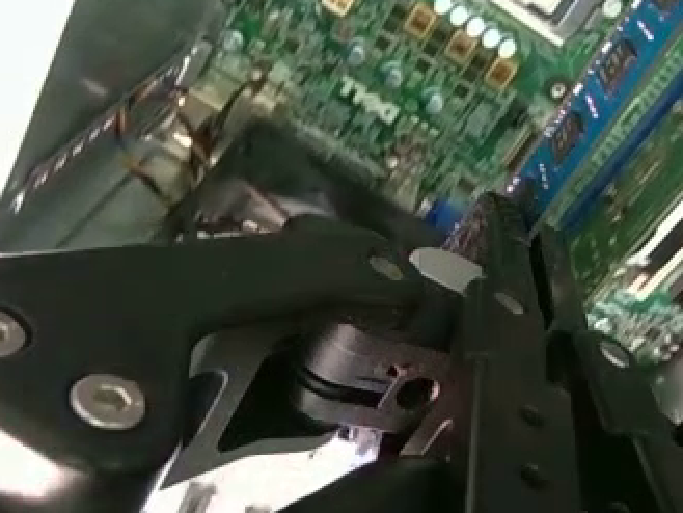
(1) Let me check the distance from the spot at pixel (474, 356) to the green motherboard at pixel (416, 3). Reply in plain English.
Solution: 0.241 metres or so.
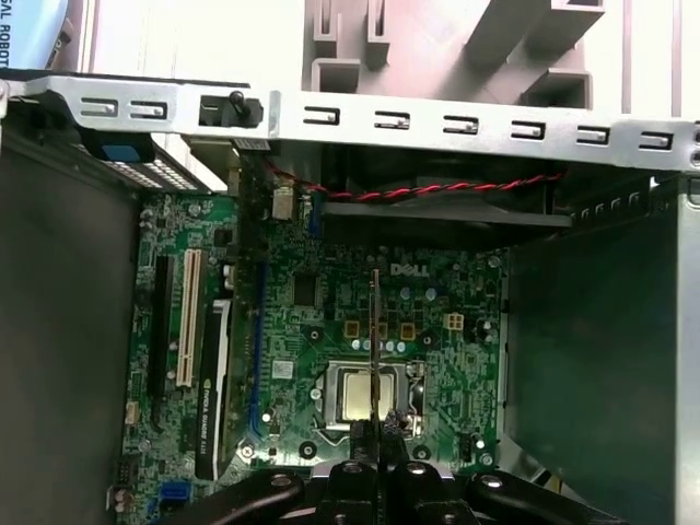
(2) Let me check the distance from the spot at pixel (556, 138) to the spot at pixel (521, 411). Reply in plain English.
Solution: 0.196 metres or so.
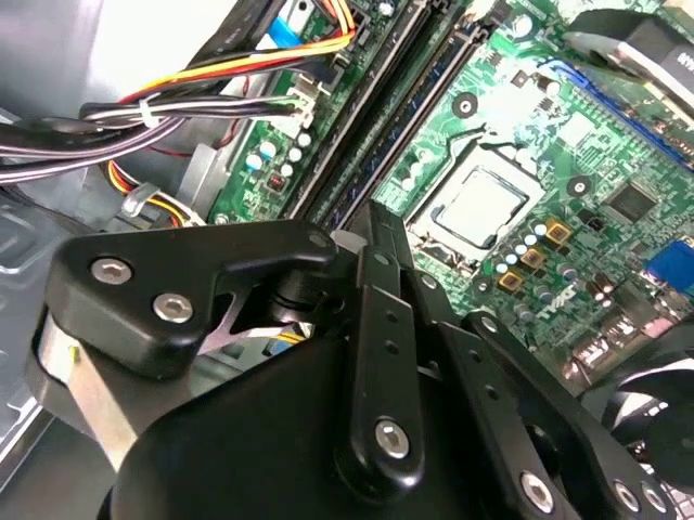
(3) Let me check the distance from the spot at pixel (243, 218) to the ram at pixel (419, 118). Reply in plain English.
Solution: 0.106 metres or so.
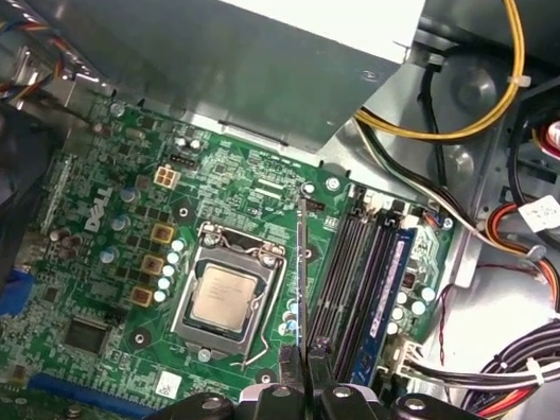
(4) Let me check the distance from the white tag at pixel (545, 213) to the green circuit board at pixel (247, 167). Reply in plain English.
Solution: 0.151 metres or so.
